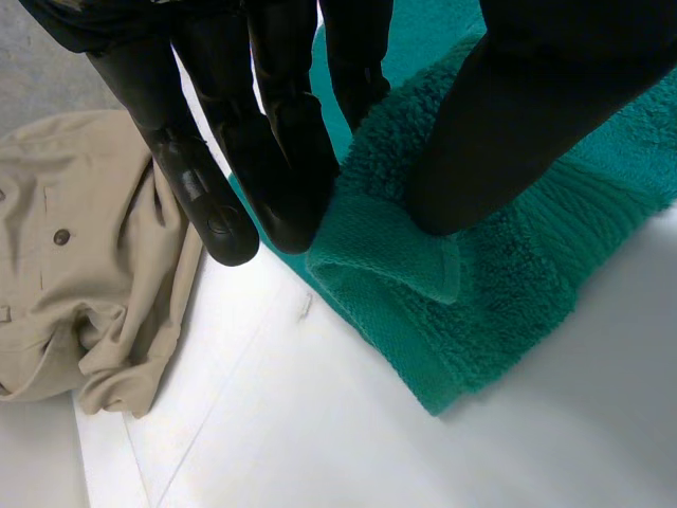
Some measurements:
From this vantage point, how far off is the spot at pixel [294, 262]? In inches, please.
The spot at pixel [294, 262] sits about 10 in away.
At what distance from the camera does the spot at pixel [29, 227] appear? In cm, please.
Roughly 40 cm.
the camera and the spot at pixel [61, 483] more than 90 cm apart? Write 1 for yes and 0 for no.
0
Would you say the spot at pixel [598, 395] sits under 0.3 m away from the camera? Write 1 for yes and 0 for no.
1
